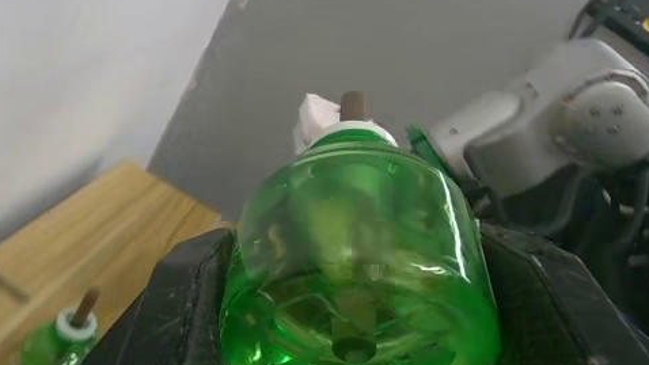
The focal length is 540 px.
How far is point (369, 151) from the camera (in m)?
0.092
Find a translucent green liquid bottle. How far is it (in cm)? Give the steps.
Location: (357, 318)
Edge pixels: (230, 271), (485, 271)
Apparent span = 485 - 230 = 255 px
Real span ~ 3.9 cm
Distance from the camera = focal length * real span / apparent span = 540 * 3.9 / 255 = 8.3 cm
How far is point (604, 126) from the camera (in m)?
0.267
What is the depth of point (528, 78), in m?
0.289
